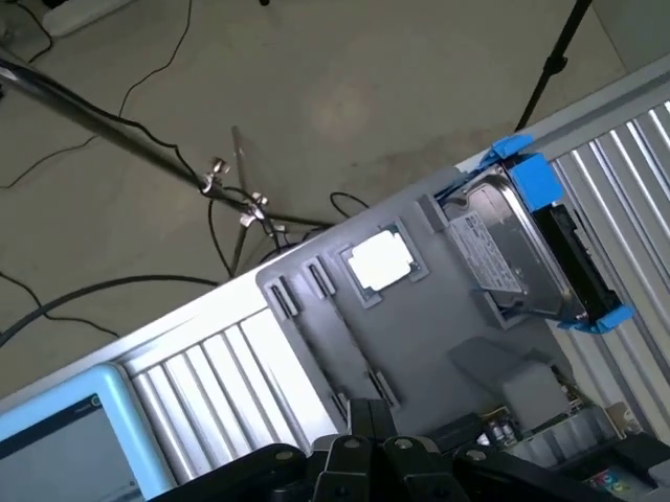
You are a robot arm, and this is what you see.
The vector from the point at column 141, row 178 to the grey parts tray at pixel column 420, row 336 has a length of 114.4 centimeters.
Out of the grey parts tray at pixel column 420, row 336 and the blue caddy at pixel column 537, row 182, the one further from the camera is the grey parts tray.
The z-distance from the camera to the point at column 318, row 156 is 123.4 centimeters.
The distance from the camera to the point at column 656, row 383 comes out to 36.5 centimeters.
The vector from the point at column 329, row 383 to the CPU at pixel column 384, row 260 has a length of 11.6 centimeters.
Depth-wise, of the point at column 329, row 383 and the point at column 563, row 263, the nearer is the point at column 563, row 263.
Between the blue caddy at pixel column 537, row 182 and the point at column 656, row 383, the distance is 28.2 centimeters.
